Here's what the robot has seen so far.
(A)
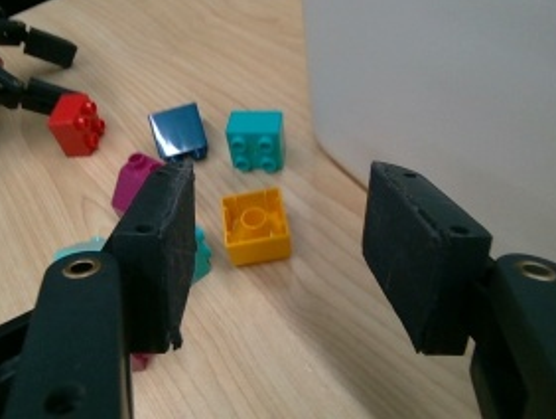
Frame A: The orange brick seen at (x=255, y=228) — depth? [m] It's roughly 0.214 m from the lens.
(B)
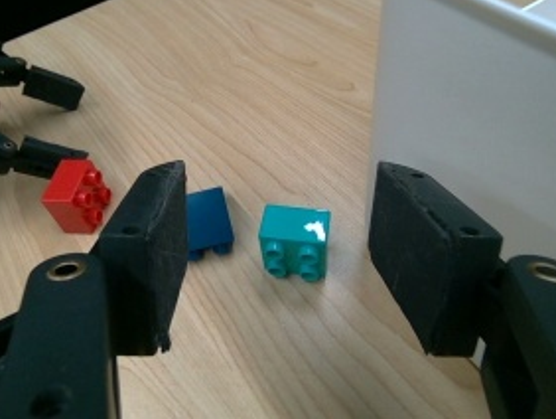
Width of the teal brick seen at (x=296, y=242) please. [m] The teal brick seen at (x=296, y=242): about 0.030 m.
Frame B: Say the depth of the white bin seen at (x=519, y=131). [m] I'd say 0.096 m.
